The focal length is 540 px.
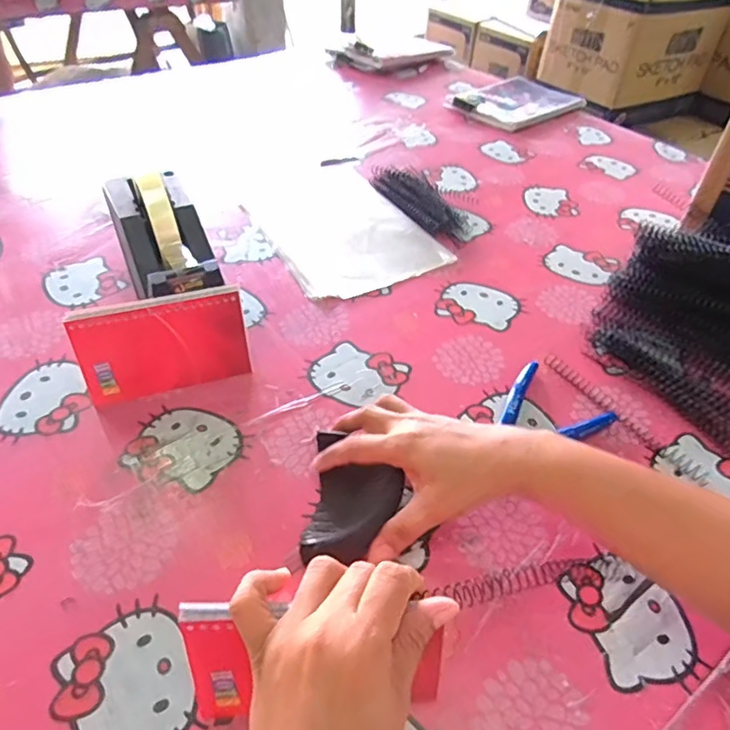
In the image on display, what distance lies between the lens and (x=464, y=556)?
373 mm

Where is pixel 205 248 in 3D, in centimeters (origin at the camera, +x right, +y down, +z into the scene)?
(-14.4, -10.5, 49.1)

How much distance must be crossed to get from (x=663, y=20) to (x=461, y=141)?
47.27 inches

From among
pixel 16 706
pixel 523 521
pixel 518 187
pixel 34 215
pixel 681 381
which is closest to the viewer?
pixel 16 706

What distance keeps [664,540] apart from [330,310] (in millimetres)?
355

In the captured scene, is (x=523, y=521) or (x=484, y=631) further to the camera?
(x=523, y=521)

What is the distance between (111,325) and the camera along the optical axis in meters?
0.419

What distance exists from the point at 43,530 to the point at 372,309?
339 millimetres

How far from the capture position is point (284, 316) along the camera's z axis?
1.769 ft

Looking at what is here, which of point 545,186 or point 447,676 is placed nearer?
point 447,676

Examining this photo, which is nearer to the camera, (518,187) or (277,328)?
(277,328)

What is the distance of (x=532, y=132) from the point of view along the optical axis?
2.971 ft

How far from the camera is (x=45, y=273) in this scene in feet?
1.878

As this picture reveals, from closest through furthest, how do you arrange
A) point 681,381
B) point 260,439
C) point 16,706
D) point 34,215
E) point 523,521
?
1. point 16,706
2. point 523,521
3. point 260,439
4. point 681,381
5. point 34,215

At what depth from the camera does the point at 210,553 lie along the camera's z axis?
0.365m

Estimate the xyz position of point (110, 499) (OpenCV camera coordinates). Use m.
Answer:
(-0.183, 0.096, 0.390)

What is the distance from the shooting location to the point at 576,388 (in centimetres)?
48.5

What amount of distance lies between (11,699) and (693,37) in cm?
219.4

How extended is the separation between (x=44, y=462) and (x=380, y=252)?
1.292 ft

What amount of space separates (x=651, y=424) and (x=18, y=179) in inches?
31.69

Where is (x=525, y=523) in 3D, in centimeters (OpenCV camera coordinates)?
(11.6, 11.4, 39.2)

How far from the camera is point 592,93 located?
176.3 centimetres

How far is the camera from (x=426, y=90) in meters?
1.036
